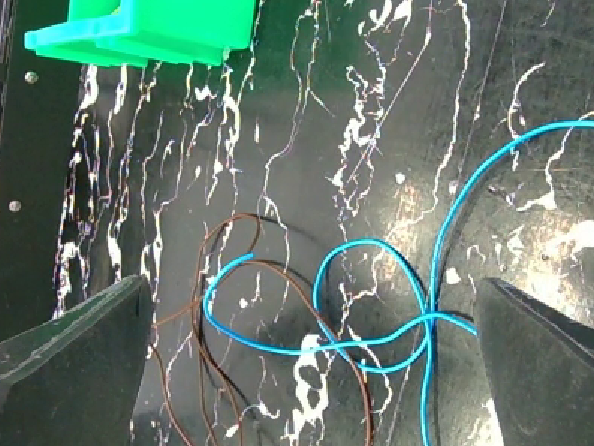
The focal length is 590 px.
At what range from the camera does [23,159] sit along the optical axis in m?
0.43

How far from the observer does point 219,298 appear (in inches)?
13.72

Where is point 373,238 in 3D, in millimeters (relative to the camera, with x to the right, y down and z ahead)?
(35, 7, 264)

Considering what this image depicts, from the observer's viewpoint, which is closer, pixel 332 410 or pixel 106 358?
pixel 106 358

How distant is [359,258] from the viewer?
10.64 inches

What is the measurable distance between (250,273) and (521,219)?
0.16 meters

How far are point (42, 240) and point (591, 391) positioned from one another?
17.51 inches

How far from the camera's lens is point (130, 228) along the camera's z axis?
42.8 centimetres

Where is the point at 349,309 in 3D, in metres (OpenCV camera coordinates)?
(0.025, 0.040, 0.275)

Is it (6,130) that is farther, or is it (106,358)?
(6,130)

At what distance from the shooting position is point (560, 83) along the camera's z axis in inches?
8.01

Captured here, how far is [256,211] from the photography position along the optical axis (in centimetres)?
32.5

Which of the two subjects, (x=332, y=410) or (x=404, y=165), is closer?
(x=404, y=165)

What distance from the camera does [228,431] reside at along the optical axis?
34.1cm

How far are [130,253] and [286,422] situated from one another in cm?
18.6

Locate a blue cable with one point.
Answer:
[433, 319]

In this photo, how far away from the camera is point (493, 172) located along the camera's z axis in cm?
22.2

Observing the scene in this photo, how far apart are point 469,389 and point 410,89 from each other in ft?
0.42
